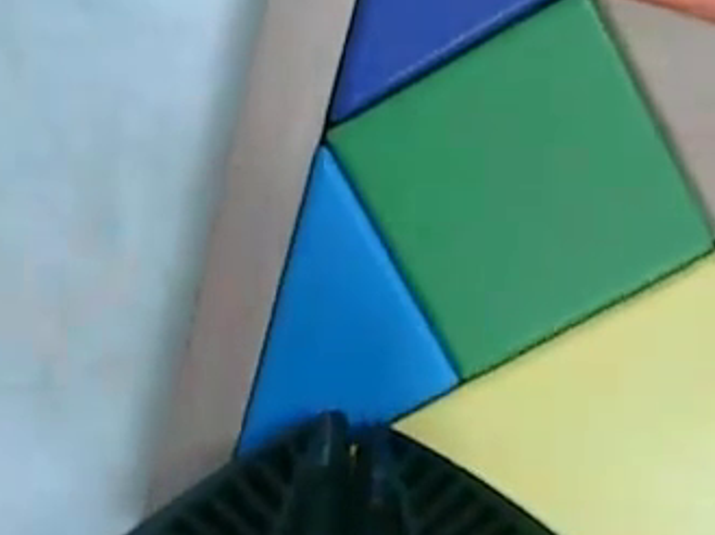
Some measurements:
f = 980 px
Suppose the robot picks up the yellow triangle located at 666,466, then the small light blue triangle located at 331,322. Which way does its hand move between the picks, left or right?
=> left
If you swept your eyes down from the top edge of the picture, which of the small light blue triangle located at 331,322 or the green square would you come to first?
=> the green square
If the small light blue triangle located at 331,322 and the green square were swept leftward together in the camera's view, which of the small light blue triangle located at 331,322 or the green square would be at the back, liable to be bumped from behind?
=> the green square
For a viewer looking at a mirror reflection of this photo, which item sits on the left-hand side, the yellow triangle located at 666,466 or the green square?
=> the yellow triangle
